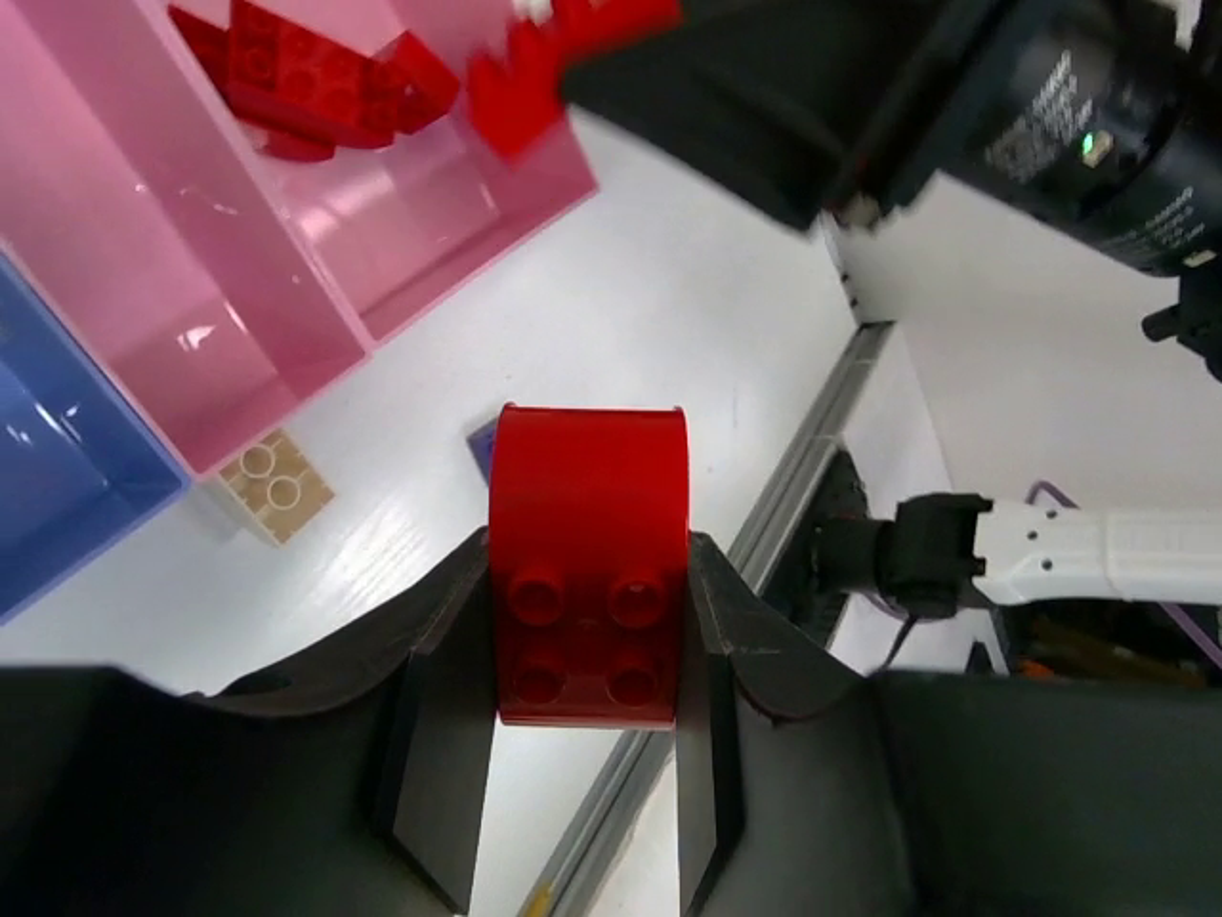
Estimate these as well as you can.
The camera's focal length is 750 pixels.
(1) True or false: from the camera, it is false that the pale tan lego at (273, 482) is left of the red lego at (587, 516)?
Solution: false
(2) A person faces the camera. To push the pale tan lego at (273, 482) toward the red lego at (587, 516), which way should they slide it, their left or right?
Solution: left
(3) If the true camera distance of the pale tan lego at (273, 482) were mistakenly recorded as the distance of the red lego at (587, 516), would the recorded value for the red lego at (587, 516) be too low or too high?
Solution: too high
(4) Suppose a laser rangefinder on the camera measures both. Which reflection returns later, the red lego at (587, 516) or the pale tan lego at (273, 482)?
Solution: the pale tan lego
